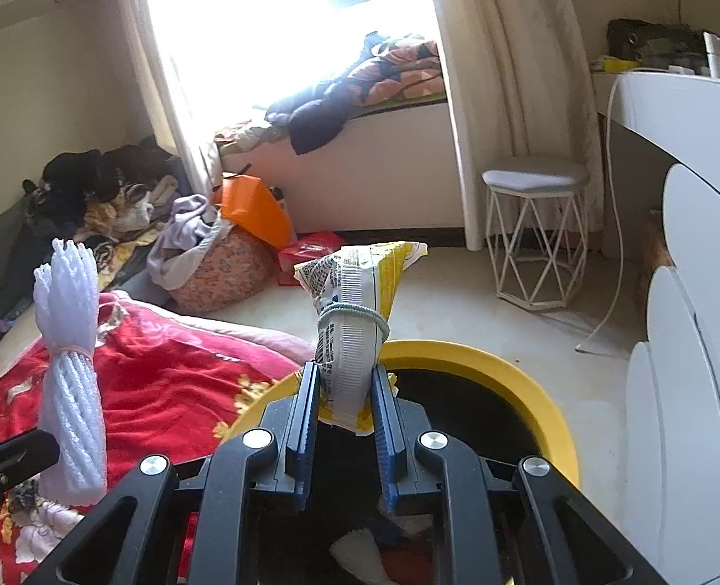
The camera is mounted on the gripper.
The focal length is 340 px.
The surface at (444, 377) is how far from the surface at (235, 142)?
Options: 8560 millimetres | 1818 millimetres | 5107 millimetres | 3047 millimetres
1818 millimetres
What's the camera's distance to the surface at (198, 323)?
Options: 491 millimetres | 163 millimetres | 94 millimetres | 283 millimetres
491 millimetres
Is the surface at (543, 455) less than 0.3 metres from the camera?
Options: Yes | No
Yes
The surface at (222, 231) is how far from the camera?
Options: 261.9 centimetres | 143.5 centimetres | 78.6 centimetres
143.5 centimetres
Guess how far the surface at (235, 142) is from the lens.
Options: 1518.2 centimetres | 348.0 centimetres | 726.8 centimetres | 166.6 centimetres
166.6 centimetres
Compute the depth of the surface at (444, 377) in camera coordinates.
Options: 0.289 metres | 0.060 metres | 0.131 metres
0.289 metres
